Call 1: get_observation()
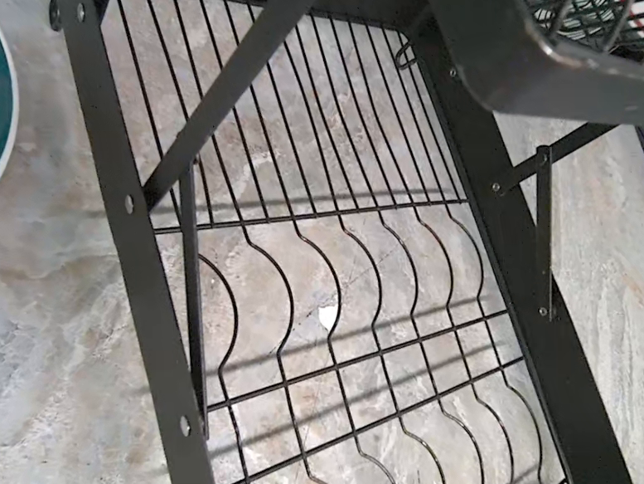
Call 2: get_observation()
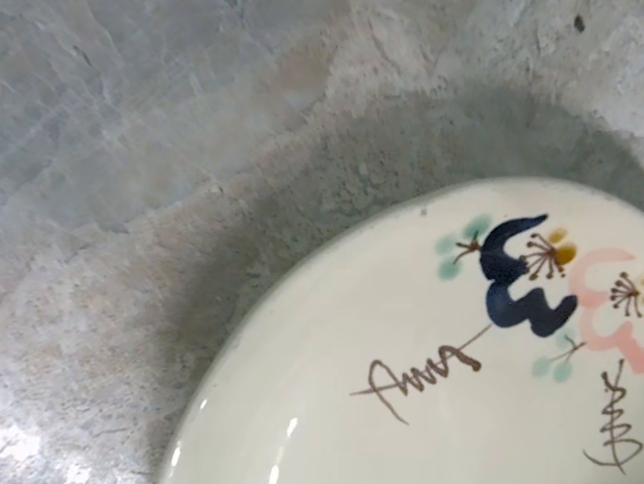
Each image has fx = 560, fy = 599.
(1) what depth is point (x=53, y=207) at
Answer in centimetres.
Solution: 14.1 centimetres
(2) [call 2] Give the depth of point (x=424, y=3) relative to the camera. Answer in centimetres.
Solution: 15.2 centimetres
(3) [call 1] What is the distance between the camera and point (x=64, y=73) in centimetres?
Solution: 32.7 centimetres
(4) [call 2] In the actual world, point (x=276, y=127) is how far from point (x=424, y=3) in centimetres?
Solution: 5.1 centimetres
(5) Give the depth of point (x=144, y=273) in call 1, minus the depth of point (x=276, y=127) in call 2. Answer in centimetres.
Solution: 10.4 centimetres
